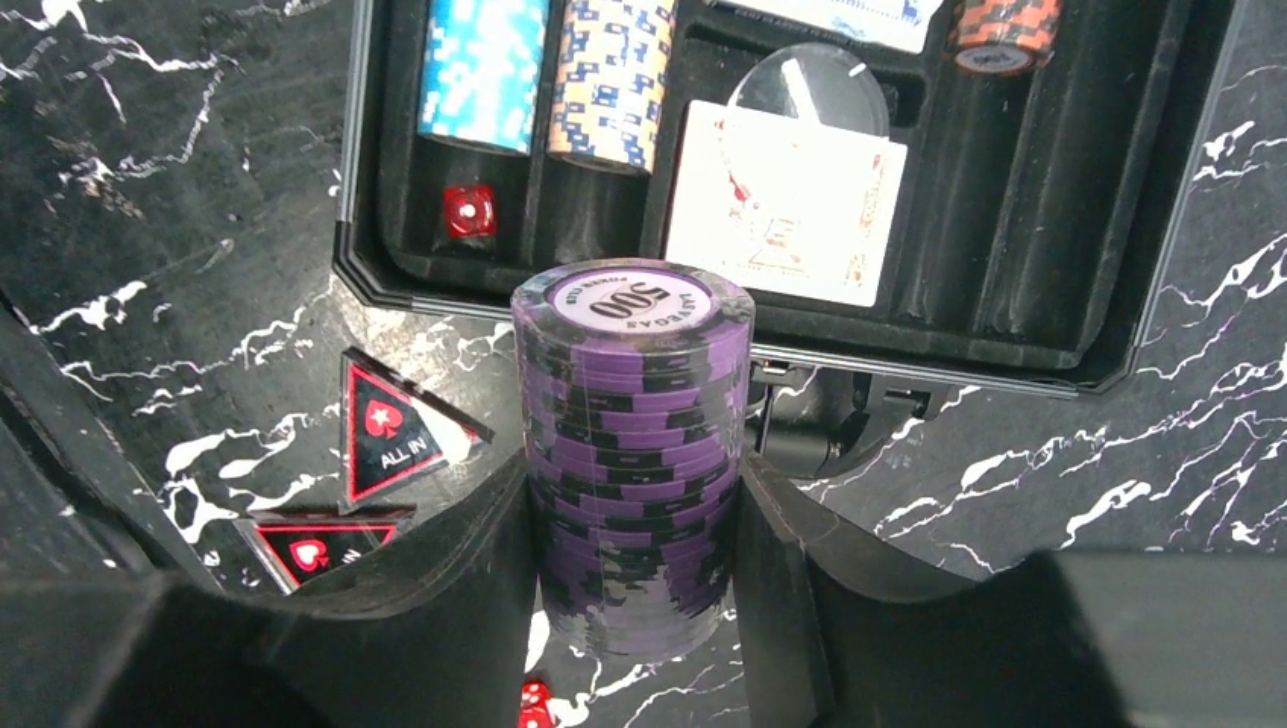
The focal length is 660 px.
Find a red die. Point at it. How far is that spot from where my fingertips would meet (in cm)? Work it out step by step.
Where the fingertips would meet: pixel (636, 455), depth ≈ 14.9 cm
Red die: pixel (466, 200), depth ≈ 24.4 cm
Forward = object depth - fingertip depth = 24.4 - 14.9 = 9.5 cm
Right of the fingertips ≈ -6.4 cm
Down from the fingertips ≈ -8.2 cm
Distance = √(forward² + right² + down²) = √(9.5² + (-6.4)² + (-8.2)²) = 14.1 cm
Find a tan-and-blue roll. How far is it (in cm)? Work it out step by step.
Position in the image: (618, 34)
Opposite edges: (557, 75), (663, 88)
Size in the image = √((663 - 557)² + (88 - 75)²) = 107 px
Actual size ≈ 3.7 cm
Depth = focal length × actual size / size in the image = 660 × 3.7 / 107 = 22.8 cm
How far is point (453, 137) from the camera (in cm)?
22.1
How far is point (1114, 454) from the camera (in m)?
0.346
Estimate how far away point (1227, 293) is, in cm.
33.7
